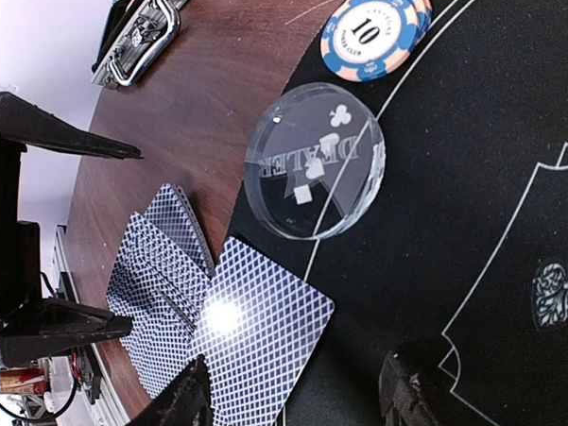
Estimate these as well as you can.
Quick sanity check: is the blue marker disc near 369,37 closer than 11 in to the end effector tips? -> Yes
